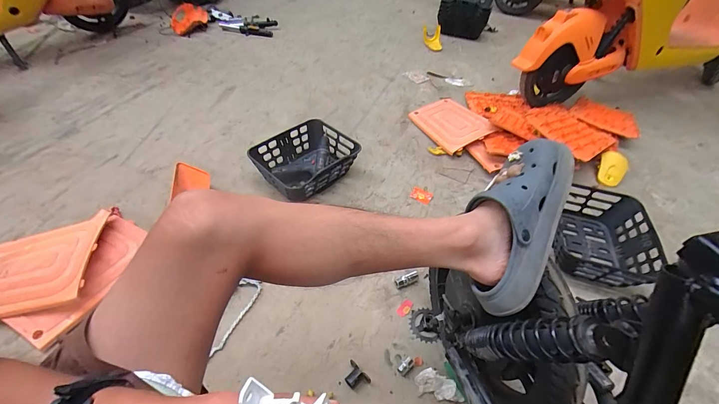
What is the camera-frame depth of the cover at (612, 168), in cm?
124.0
